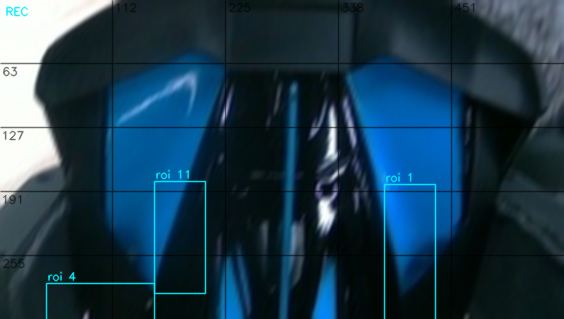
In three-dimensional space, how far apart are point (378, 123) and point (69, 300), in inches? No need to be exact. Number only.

2

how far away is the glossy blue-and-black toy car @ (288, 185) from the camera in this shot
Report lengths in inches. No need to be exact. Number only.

3

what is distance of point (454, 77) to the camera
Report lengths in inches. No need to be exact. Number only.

3

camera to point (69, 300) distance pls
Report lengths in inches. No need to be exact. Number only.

3

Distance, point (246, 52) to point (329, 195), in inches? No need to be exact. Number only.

1

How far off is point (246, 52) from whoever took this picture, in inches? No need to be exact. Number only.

3

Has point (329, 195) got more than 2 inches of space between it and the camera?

Yep.

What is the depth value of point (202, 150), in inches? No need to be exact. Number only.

3

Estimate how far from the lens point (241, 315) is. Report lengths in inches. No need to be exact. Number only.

3

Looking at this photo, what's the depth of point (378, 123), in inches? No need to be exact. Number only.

3

